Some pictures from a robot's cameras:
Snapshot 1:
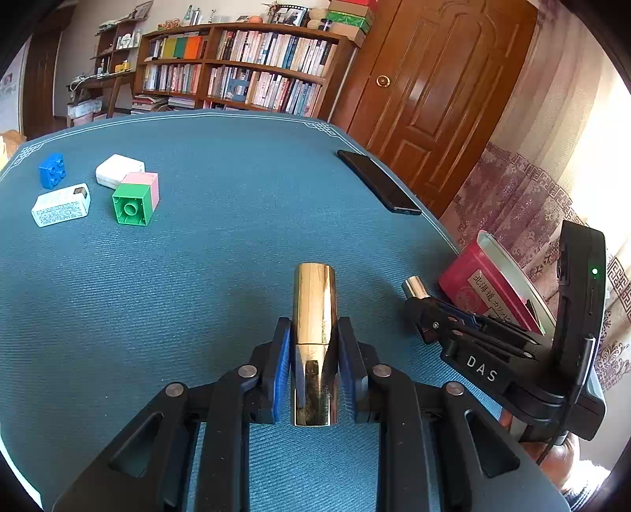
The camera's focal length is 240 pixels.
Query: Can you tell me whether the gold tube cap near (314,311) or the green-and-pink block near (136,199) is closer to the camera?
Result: the gold tube cap
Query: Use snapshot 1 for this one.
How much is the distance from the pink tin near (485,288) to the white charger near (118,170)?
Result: 37.9 cm
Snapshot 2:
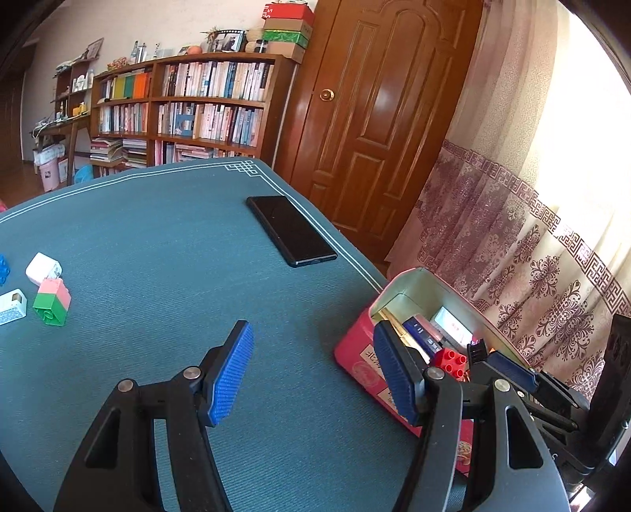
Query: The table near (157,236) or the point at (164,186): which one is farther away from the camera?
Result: the point at (164,186)
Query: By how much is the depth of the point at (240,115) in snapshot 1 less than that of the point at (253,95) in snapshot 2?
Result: 56.6 cm
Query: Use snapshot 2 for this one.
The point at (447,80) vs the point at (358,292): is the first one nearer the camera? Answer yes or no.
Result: no
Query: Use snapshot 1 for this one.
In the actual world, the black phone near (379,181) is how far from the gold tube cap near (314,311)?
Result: 30.1 cm
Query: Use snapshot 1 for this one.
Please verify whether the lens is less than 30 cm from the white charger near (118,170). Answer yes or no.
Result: yes
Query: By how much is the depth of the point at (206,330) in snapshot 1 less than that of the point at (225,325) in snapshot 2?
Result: 7.8 cm
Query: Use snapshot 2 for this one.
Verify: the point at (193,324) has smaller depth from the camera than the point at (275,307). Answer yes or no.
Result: yes
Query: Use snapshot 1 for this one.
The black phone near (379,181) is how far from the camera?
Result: 35.1 cm
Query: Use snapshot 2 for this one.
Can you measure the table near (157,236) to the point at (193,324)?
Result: 14.9 cm
